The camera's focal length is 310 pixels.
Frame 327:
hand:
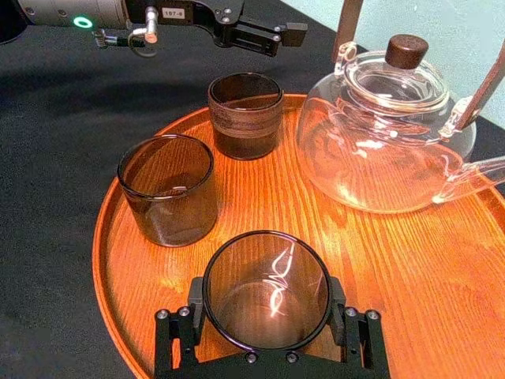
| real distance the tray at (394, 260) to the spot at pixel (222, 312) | 0.136 m |
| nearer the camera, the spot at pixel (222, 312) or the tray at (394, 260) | the spot at pixel (222, 312) |
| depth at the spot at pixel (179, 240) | 0.234 m |
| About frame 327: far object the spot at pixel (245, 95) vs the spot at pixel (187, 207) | the spot at pixel (245, 95) |
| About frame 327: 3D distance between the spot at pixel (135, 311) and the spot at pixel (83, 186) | 0.142 m |
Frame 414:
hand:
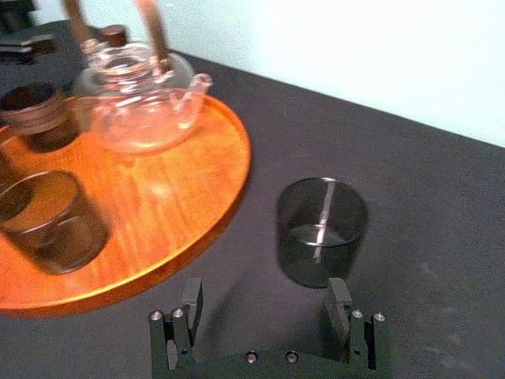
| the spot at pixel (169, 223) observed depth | 0.288 m |
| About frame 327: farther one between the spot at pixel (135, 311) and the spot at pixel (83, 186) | the spot at pixel (83, 186) |
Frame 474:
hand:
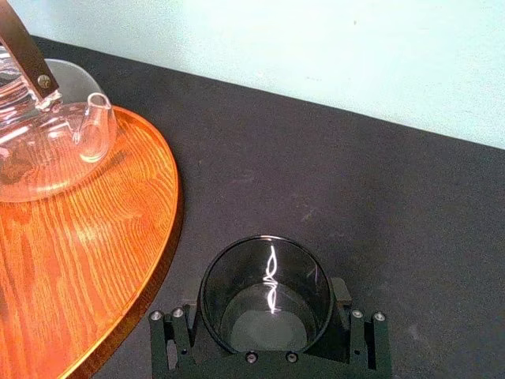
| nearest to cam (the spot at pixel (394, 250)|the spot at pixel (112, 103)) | the spot at pixel (394, 250) |
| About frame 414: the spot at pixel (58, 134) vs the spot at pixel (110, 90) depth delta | 0.049 m |
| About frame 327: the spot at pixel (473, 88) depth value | 0.382 m |
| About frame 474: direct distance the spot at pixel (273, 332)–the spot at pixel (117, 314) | 0.105 m |
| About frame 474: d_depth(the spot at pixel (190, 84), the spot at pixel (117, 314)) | 0.192 m |
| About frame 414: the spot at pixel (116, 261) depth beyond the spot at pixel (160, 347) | 0.122 m |
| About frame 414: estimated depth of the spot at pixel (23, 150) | 0.384 m |
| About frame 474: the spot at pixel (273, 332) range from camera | 0.183 m |
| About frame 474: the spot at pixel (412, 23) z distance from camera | 0.255 m |
